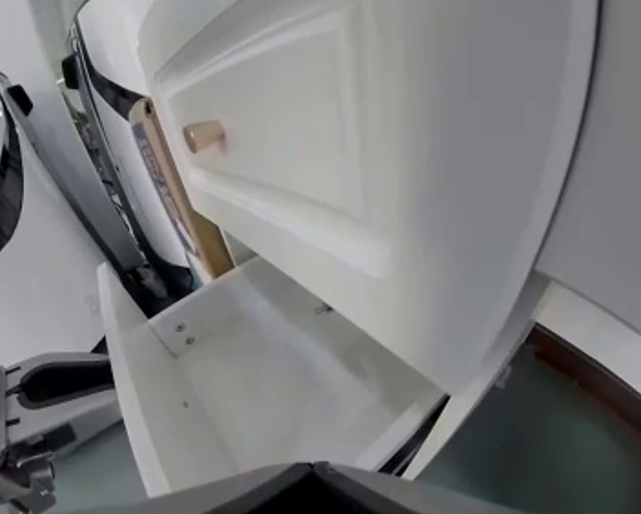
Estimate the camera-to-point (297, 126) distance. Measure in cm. 12.8 centimetres
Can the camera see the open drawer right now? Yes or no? yes
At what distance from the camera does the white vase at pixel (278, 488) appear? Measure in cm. can't see any white vase
